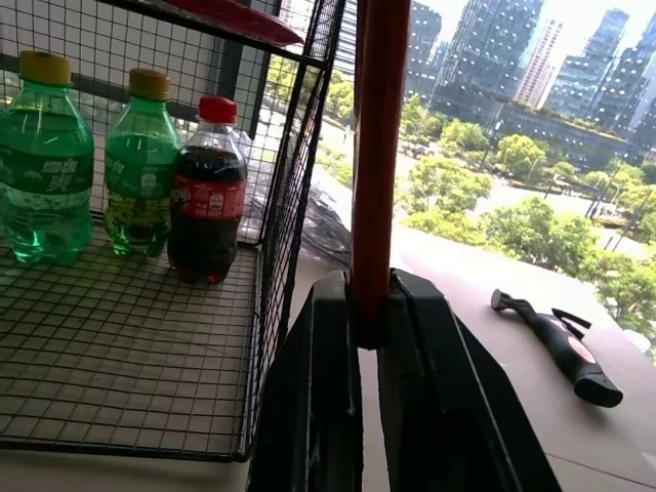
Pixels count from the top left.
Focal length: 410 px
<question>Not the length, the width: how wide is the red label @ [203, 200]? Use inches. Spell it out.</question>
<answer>one inch</answer>
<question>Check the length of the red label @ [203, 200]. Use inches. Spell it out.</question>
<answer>two inches</answer>
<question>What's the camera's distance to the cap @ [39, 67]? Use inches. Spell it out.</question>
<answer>ten inches</answer>
